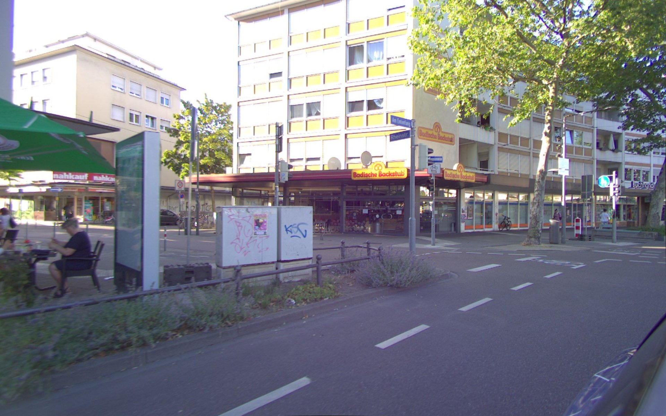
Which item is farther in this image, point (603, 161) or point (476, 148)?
point (603, 161)

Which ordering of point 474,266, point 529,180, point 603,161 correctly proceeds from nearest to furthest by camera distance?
point 474,266 → point 529,180 → point 603,161

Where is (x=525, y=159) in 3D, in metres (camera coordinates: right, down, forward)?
(15.41, -3.38, 26.92)

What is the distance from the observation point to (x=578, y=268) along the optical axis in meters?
8.63

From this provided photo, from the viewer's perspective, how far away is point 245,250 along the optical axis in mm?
6484

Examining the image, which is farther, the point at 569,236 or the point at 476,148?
the point at 476,148

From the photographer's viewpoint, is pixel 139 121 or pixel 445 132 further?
pixel 139 121

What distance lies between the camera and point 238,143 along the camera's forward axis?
24400mm

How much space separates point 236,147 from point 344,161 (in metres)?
8.33

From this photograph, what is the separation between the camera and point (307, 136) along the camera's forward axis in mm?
22271

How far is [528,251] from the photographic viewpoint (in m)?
12.6

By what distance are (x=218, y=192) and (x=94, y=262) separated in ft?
138

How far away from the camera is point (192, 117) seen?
6.38 meters

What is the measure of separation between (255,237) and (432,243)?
36.3ft

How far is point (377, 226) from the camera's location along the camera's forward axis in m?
20.9

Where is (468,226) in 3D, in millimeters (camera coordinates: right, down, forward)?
(9379, 1467, 23064)

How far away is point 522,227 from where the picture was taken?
26.7 m

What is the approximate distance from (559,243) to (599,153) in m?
23.0

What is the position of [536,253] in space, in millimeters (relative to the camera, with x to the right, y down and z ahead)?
(7089, 1630, 11713)

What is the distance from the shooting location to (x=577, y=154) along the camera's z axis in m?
30.4

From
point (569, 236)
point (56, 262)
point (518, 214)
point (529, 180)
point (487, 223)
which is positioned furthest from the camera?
point (518, 214)

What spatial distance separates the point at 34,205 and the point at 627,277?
44.5 metres

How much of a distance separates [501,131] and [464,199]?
21.9ft
